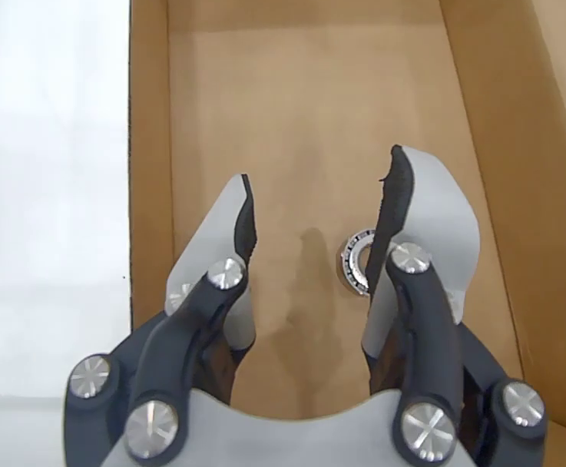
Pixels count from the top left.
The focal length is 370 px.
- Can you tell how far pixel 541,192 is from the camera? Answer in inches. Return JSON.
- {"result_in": 7.3}
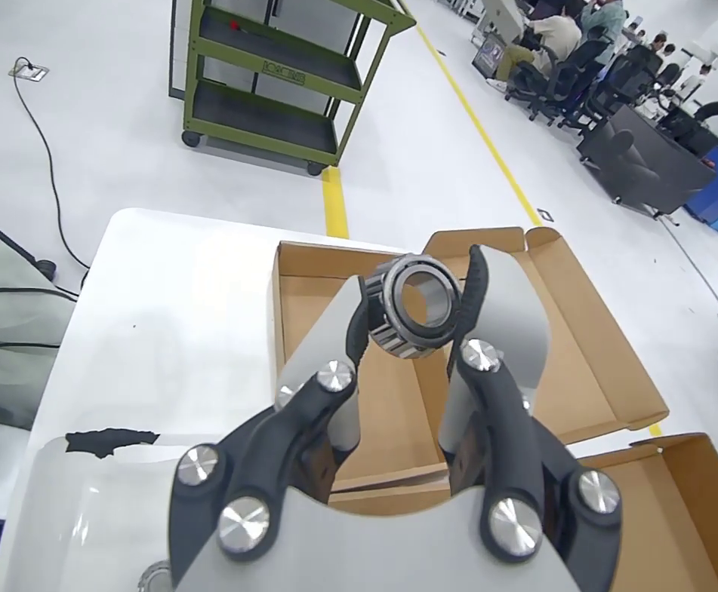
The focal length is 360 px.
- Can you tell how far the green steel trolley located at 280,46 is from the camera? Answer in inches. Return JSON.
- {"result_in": 52.1}
